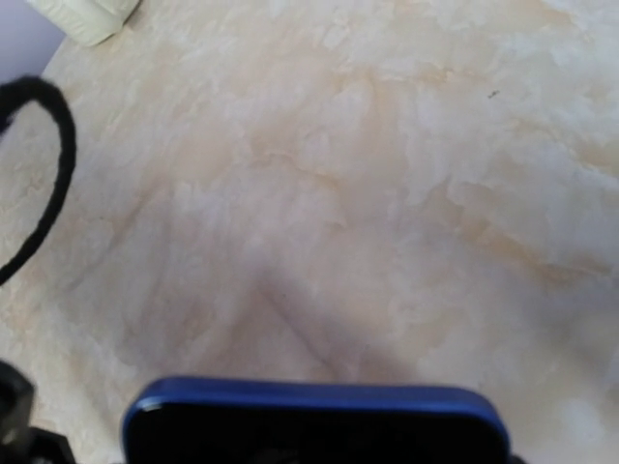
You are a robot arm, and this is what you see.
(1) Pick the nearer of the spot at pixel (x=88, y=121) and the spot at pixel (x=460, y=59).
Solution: the spot at pixel (x=460, y=59)
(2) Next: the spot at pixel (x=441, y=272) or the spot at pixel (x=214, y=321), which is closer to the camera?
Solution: the spot at pixel (x=441, y=272)
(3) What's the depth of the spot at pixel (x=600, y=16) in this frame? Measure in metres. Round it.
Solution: ~0.19 m
